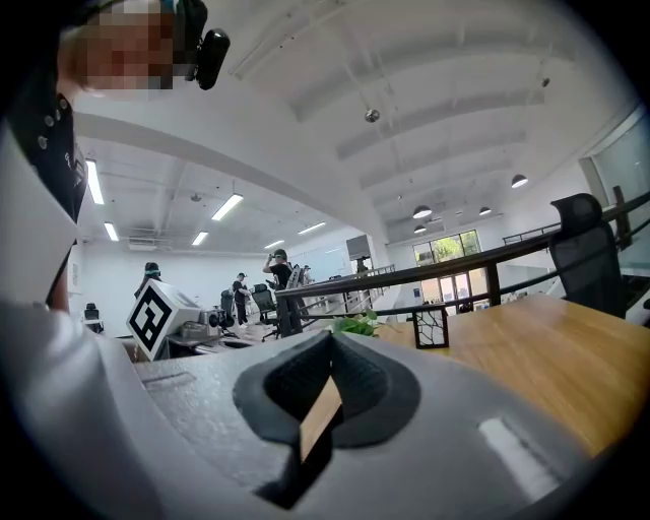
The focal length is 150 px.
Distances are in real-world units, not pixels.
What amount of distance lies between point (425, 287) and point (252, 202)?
22.117 feet

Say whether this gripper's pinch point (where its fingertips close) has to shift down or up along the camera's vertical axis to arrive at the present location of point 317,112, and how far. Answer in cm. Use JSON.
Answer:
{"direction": "up", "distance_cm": 248.9}

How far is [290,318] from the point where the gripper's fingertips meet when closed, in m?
1.355

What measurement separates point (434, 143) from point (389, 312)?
415.8cm

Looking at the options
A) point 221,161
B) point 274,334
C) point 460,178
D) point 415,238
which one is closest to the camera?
point 221,161

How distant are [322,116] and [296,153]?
43.27 inches

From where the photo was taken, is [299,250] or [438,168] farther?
[299,250]

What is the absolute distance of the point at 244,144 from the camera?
118.9cm

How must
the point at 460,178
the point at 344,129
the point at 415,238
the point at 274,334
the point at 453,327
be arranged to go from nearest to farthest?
1. the point at 453,327
2. the point at 344,129
3. the point at 274,334
4. the point at 460,178
5. the point at 415,238

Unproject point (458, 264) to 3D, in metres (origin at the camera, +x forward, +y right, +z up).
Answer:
(0.664, 0.685, -0.049)

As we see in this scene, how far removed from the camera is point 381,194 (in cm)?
451.5

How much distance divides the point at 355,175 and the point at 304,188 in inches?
94.15

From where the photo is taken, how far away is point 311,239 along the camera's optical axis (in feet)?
19.971

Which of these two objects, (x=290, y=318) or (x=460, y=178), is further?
(x=460, y=178)

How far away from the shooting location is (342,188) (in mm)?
3115

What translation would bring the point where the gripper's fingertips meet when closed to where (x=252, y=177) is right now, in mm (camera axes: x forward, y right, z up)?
(1285, -774, 859)

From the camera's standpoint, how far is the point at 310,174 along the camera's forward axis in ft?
7.007

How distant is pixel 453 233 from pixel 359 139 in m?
5.070

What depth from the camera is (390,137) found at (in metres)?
2.720

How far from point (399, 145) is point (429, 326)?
394.2 cm

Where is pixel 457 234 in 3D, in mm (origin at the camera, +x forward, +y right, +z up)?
(4960, 5082, 832)

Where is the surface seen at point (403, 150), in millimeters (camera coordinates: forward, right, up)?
(3038, 1805, 2499)

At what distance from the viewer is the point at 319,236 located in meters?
5.991

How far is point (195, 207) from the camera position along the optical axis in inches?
129.01

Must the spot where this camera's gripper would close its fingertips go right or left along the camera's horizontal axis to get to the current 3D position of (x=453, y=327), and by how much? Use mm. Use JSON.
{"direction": "right", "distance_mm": 518}

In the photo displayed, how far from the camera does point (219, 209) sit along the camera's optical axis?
2.776 metres

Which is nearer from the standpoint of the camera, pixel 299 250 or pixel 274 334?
pixel 274 334
